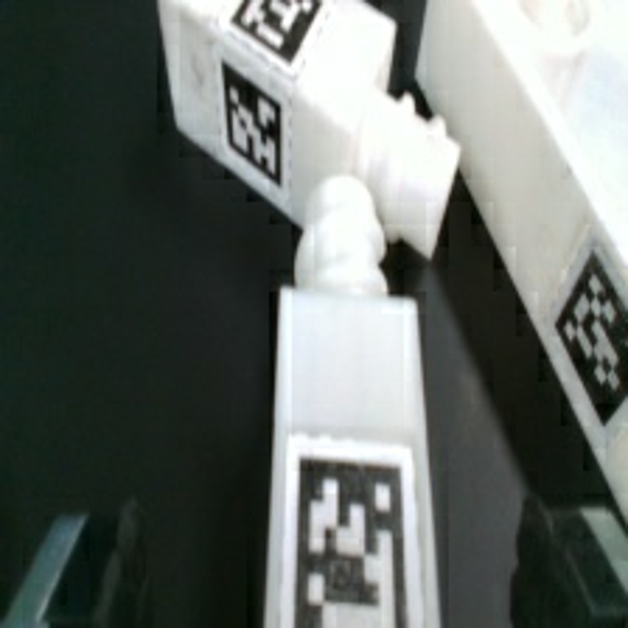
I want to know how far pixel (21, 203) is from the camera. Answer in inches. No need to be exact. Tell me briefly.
The camera is separated from pixel (21, 203) by 5 inches.
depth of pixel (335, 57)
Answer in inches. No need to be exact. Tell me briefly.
Pixel (335, 57) appears at a camera distance of 5 inches.
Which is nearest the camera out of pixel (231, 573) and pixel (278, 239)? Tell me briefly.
Of pixel (231, 573) and pixel (278, 239), the camera is closer to pixel (231, 573).
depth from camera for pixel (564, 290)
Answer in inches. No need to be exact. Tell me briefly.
The z-distance from the camera to pixel (564, 290) is 5 inches.
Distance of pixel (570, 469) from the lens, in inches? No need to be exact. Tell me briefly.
The z-distance from the camera to pixel (570, 469) is 5 inches.
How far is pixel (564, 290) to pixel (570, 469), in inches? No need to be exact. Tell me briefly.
Measured in 3D, the distance from pixel (564, 290) to pixel (570, 469) is 1 inch.
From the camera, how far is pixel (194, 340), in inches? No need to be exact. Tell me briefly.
The depth of pixel (194, 340) is 5 inches.
